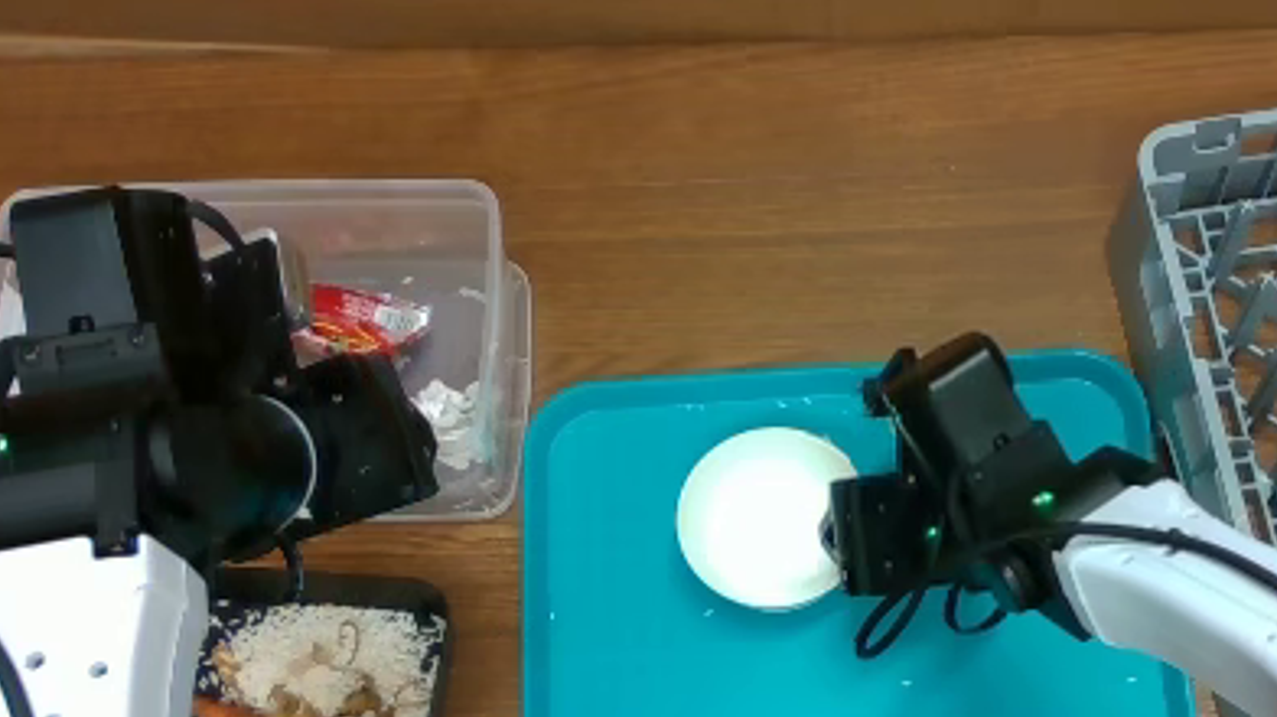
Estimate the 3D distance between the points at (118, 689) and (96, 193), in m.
0.185
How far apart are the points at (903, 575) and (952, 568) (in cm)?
4.2
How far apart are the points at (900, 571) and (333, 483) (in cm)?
31.8
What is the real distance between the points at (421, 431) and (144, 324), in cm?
20.8
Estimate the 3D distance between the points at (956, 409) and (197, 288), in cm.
33.3
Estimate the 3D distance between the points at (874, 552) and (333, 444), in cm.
30.4
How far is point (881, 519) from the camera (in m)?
0.823
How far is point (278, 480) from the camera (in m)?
0.583
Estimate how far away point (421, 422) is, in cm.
70.8
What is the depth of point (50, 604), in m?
0.436
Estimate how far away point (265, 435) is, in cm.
57.9
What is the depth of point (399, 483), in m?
0.628
